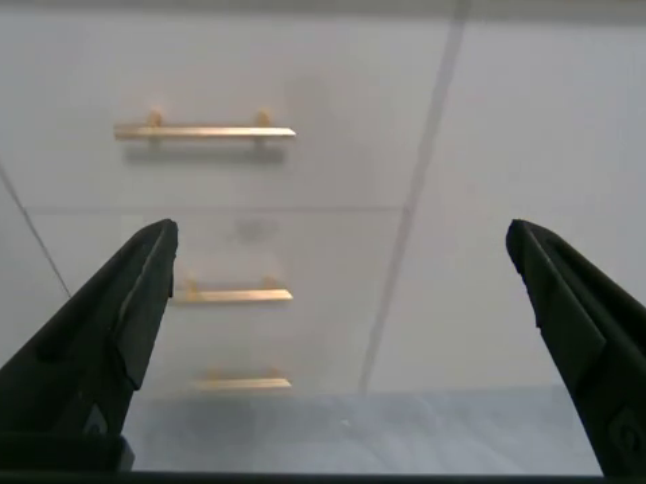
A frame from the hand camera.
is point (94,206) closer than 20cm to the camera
No
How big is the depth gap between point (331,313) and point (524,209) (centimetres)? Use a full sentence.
The extra depth of point (331,313) over point (524,209) is 11.2cm.
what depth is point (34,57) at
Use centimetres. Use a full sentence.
Point (34,57) sits 34.7cm from the camera.
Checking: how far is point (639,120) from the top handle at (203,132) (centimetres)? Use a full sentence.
Going straight from point (639,120) to the top handle at (203,132) covers 44.6cm.
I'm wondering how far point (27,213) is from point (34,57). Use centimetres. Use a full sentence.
Between point (34,57) and point (27,213), the distance is 18.5cm.
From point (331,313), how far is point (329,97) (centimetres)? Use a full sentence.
Measured in 3D, the distance from point (331,313) to point (329,97) is 34.6cm.
